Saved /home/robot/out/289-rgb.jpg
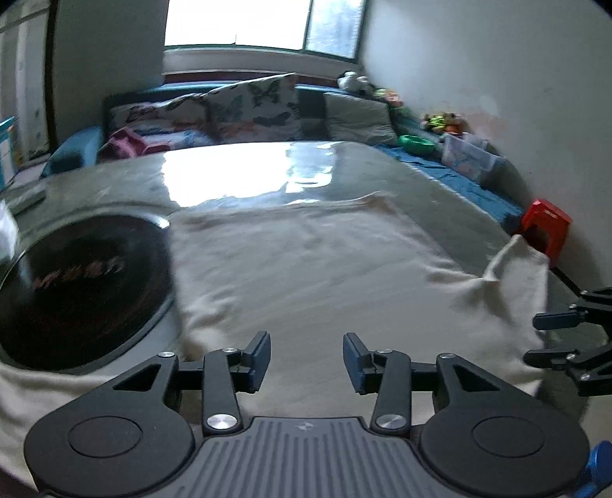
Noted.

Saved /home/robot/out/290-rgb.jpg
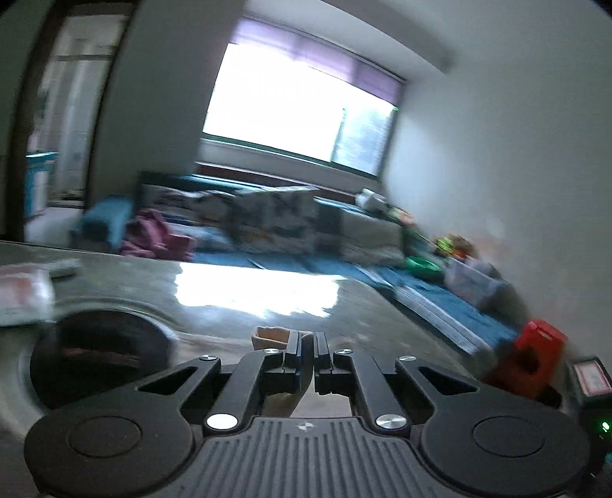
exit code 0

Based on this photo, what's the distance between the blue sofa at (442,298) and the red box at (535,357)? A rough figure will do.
It's about 79 cm.

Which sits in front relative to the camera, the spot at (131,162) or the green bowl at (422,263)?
The spot at (131,162) is the nearer one.

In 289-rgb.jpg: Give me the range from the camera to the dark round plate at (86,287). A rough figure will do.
Around 21 cm.

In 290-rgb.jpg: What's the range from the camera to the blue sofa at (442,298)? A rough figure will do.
181 cm.

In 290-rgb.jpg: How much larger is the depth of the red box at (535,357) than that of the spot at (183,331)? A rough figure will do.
Around 90 cm deeper.

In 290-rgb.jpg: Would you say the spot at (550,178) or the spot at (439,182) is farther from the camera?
It would be the spot at (439,182).

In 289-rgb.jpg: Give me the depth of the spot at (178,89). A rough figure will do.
150 cm, roughly.

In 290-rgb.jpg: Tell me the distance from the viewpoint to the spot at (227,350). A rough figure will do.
37 cm, roughly.

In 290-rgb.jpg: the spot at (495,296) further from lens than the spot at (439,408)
yes

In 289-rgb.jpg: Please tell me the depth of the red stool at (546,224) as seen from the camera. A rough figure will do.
About 128 cm from the camera.

